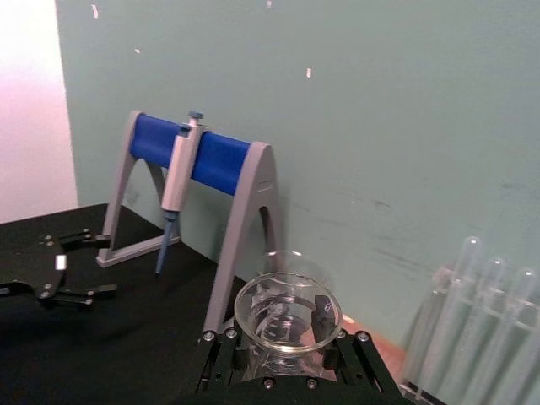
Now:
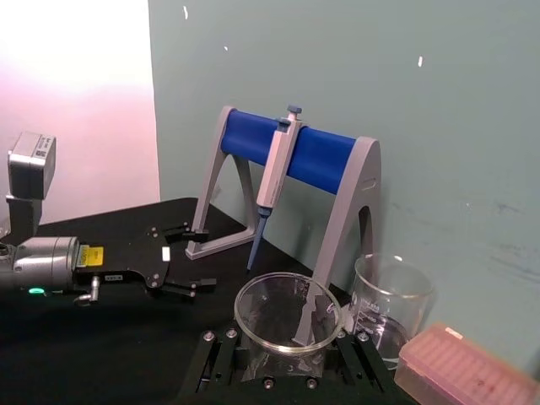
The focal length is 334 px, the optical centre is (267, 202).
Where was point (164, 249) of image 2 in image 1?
[59, 257]
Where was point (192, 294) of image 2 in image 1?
[89, 301]
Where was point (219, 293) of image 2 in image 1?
[130, 299]
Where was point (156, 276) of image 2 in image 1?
[48, 286]
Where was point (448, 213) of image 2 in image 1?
[338, 211]
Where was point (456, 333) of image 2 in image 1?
[349, 319]
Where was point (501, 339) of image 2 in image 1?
[383, 320]
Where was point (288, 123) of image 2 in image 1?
[189, 128]
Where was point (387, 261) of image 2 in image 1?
[291, 257]
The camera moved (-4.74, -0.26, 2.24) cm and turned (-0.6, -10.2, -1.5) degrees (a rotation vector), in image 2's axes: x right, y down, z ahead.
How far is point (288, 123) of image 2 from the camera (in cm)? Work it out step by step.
Match in image 1: (189, 128)
Lens distortion: small
With the camera's turn undone = (189, 128) rotated by (0.6, 10.2, 1.5) degrees = (252, 125)
Parallax in x = 252 - 288 = -36 px
Pixels from centre = 252 - 267 = -15 px
Depth = (focal length · move right - pixels from centre · move ahead) / parallax = (334 · (-4.74) - (-15) · 2.24) / (-36) = (-1583.16 - (-33.6)) / (-36) = -1549.56 / (-36) = 43.0 cm
